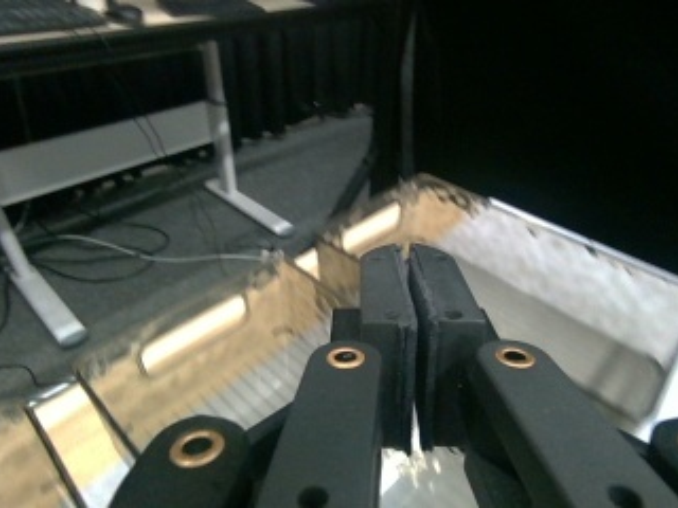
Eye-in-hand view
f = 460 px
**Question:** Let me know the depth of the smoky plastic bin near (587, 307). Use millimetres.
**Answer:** I'd say 395 millimetres.

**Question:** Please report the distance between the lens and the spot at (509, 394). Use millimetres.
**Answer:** Around 61 millimetres.

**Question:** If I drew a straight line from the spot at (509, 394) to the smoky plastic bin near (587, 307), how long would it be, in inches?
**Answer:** About 15.3 inches apart.

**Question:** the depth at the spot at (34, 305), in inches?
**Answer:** About 52.5 inches from the camera.

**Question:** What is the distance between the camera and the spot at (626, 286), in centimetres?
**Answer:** Maybe 36.7 centimetres.

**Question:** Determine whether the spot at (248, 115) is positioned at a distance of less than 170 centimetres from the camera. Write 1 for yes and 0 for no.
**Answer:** 0

